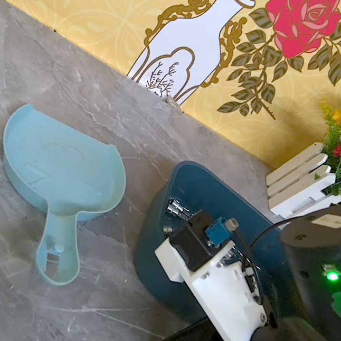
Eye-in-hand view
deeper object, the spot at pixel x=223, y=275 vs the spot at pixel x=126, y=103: the spot at pixel x=126, y=103
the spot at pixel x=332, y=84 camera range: 63.8 cm
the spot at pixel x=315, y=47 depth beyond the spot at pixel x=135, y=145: 11.5 cm
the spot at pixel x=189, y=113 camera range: 66.0 cm
